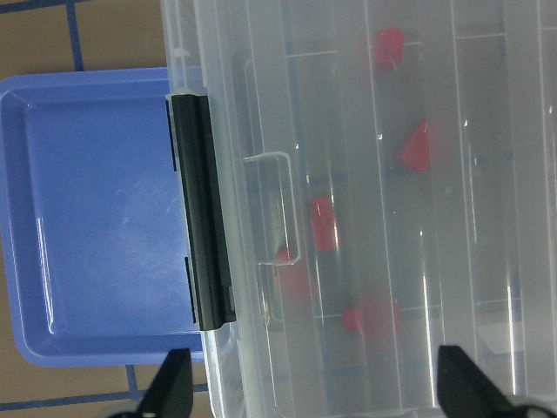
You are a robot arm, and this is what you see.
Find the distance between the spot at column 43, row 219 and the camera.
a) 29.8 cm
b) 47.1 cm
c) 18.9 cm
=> b
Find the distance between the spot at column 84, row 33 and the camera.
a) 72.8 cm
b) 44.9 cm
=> b
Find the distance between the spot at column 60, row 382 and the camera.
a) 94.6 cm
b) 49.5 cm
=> b
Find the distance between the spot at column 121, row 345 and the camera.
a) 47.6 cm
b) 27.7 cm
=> a
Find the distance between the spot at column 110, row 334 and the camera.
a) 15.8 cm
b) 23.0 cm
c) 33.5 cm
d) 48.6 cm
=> d
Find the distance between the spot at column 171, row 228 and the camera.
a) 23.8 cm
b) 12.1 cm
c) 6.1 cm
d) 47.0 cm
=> d
